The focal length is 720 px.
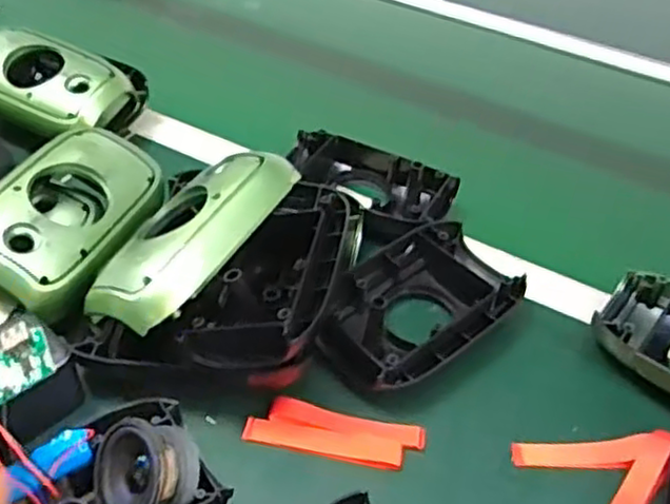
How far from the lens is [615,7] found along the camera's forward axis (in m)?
1.179

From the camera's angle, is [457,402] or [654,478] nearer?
[654,478]

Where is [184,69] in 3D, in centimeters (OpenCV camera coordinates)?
(-26.8, -32.7, 129.5)

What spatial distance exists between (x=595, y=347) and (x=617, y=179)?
2.292 ft

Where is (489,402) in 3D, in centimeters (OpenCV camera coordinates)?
(10.4, 10.1, 48.8)

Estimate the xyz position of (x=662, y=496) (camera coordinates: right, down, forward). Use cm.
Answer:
(19.9, 14.8, 43.8)

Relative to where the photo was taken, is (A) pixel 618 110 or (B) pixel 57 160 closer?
(B) pixel 57 160

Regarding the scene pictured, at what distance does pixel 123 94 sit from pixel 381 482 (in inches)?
16.46

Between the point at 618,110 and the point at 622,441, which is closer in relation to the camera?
the point at 622,441

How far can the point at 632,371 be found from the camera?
50.7 cm

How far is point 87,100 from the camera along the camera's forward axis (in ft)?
2.083

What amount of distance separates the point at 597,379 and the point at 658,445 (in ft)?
0.229

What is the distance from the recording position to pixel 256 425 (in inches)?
18.21

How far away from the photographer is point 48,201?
20.93 inches

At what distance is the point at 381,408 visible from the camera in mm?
487

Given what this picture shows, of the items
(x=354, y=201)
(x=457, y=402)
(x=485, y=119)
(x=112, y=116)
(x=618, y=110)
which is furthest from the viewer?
(x=485, y=119)

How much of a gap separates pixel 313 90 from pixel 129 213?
35.40 inches

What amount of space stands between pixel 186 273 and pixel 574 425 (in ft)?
0.891

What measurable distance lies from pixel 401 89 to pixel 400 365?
95.2cm

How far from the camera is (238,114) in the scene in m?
1.363

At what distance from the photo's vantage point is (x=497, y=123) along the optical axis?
1280 millimetres

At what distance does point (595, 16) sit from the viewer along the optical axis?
3.934ft

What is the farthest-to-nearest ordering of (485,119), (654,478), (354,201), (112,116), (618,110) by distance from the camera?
(485,119), (618,110), (112,116), (354,201), (654,478)
